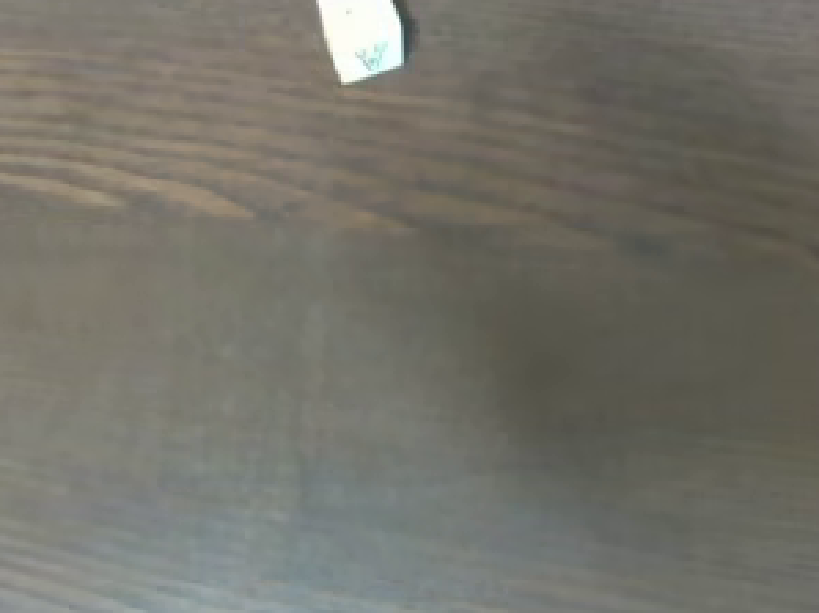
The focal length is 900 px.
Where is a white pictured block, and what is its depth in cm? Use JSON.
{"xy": [361, 17], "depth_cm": 39.2}
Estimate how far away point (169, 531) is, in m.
0.369
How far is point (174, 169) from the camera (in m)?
0.414
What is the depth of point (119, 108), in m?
0.425
